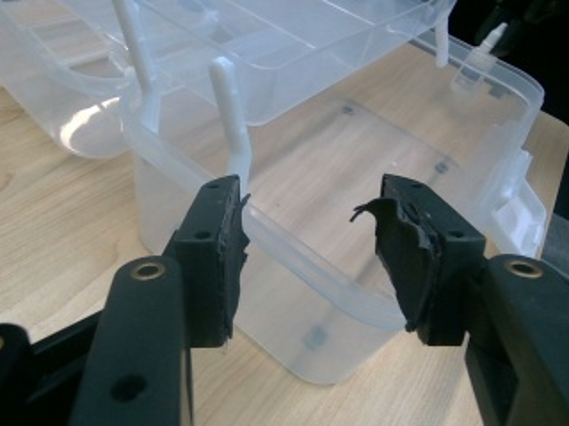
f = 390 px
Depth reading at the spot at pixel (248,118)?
16.6 cm
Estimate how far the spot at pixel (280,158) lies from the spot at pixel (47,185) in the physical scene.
18.7 cm
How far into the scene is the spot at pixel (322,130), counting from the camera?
39.9 cm
